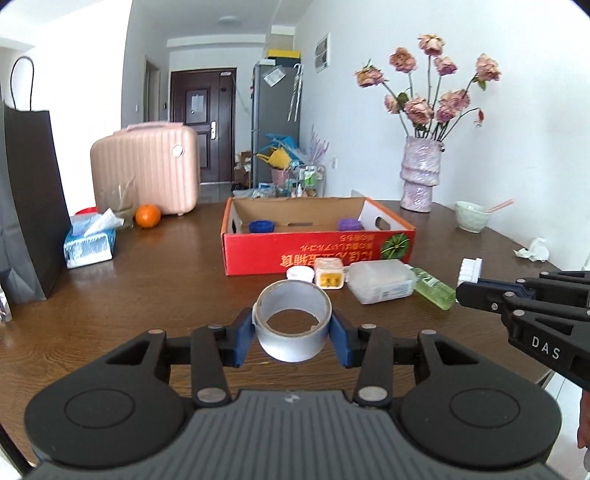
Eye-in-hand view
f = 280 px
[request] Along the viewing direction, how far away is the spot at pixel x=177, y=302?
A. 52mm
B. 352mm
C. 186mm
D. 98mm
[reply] B.
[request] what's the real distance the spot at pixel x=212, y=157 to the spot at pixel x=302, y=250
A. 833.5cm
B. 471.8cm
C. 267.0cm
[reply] B.
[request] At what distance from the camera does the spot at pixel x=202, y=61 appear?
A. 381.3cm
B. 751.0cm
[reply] A.
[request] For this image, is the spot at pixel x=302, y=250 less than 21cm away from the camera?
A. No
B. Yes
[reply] A.
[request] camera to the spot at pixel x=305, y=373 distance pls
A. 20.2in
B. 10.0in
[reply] B.
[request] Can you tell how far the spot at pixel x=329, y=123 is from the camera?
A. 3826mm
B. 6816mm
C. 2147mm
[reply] C.
